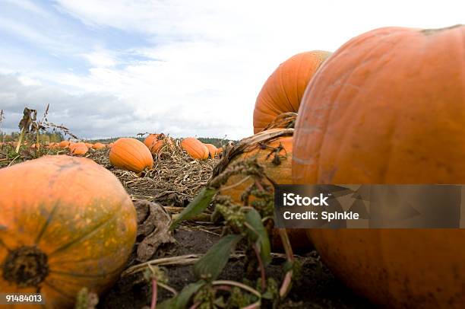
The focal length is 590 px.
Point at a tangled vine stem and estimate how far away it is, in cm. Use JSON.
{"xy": [289, 259], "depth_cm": 102.6}
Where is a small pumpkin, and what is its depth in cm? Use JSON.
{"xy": [273, 166], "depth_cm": 136.0}
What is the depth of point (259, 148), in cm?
142.9
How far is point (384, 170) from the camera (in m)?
0.978
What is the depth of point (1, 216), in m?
0.989
